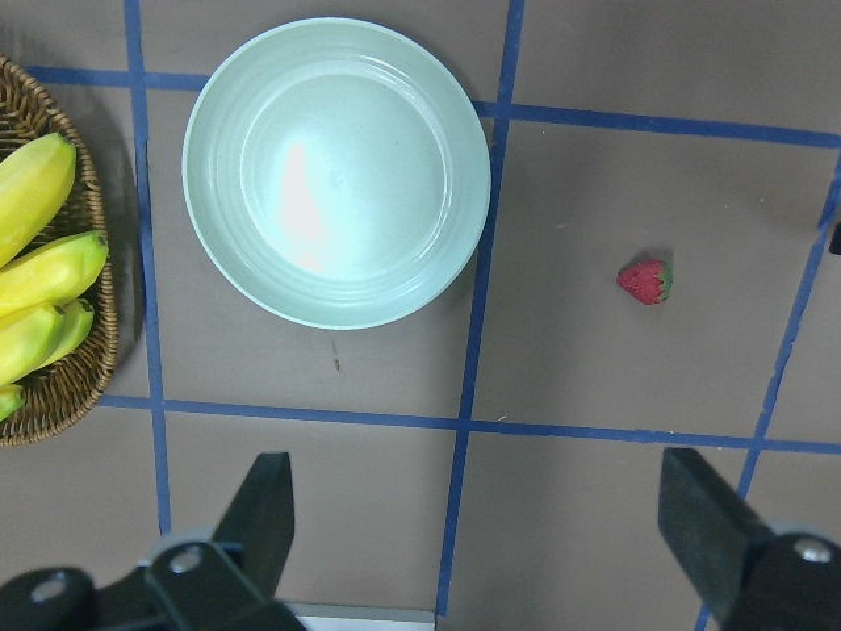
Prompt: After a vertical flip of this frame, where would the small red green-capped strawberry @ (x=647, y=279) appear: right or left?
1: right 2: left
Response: 1

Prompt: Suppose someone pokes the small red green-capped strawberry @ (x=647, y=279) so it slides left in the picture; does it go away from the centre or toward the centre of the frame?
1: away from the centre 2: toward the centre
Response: 2

